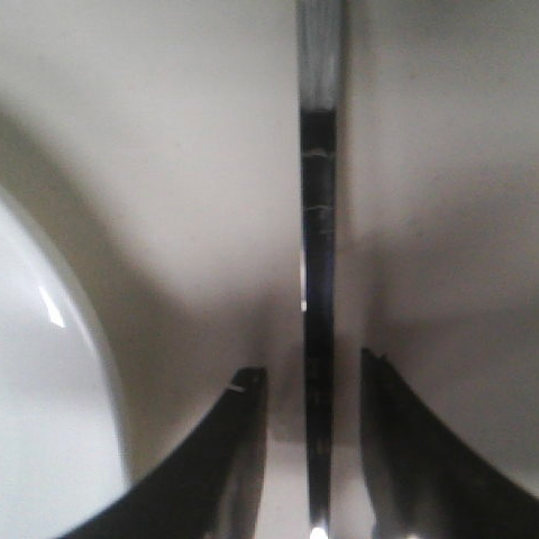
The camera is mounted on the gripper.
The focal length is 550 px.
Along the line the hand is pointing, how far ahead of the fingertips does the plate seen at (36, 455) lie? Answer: About 1.0cm
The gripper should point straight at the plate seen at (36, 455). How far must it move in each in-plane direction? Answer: 6.8cm to the left, 2.1cm down
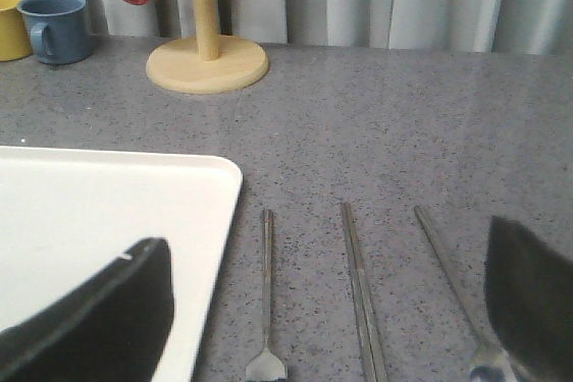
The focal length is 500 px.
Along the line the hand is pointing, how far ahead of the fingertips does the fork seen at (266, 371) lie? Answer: About 13.3cm
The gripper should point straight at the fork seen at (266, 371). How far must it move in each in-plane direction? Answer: 3.7cm to the left, 16.6cm down
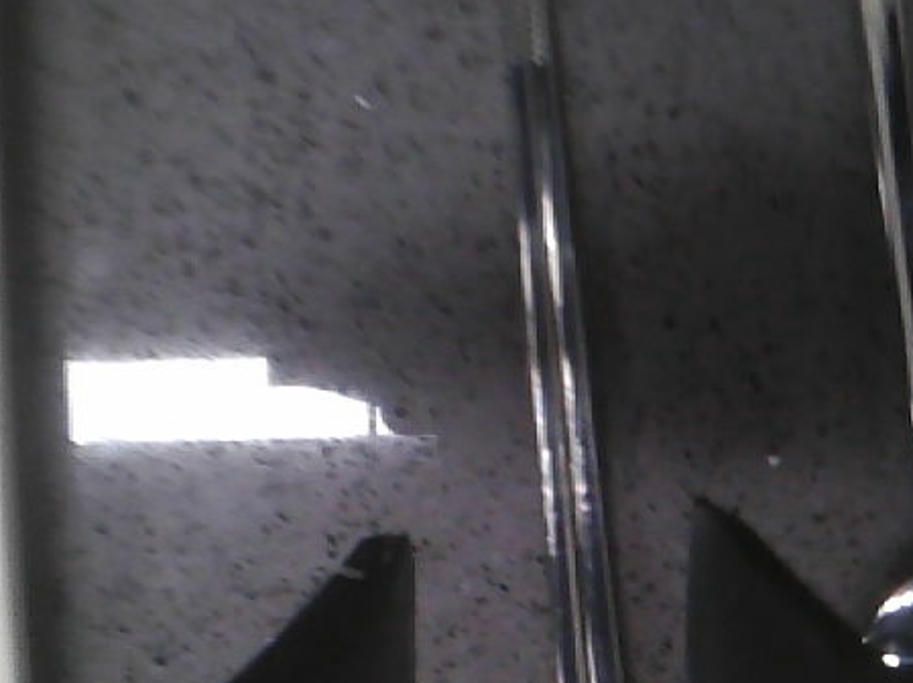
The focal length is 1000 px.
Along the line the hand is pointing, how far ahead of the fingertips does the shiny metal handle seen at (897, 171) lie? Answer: About 9.4cm
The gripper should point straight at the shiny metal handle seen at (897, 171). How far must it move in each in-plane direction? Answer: 6.5cm to the right, 3.2cm up
